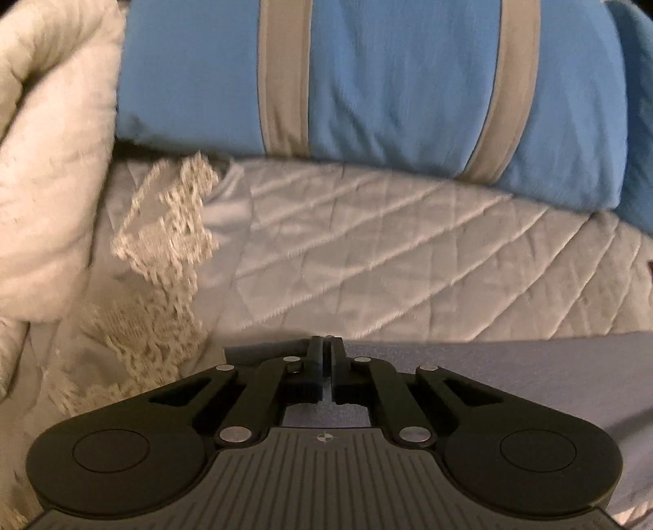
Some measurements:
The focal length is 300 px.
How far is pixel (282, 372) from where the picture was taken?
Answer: 91 millimetres
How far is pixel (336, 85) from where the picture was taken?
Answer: 219 millimetres
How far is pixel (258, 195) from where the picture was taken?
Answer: 276 millimetres
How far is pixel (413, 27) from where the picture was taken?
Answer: 177 millimetres
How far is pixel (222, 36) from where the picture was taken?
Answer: 187 millimetres
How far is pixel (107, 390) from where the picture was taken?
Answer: 151 millimetres
